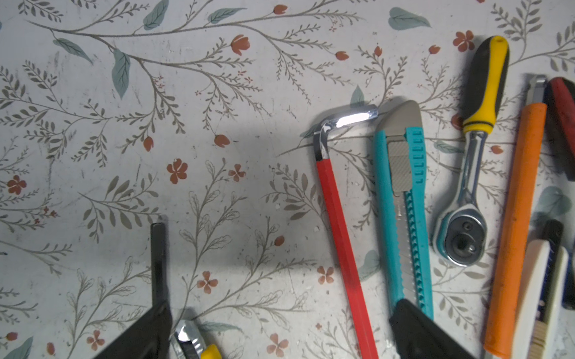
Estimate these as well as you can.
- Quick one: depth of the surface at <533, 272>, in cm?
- 15 centimeters
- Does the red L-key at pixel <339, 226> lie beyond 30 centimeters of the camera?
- Nope
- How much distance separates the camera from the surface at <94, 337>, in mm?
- 154 millimeters
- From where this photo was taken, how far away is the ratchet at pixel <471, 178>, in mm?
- 152 millimeters
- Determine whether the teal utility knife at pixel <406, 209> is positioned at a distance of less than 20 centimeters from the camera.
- Yep
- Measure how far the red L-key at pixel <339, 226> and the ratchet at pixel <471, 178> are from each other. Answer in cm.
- 9 centimeters
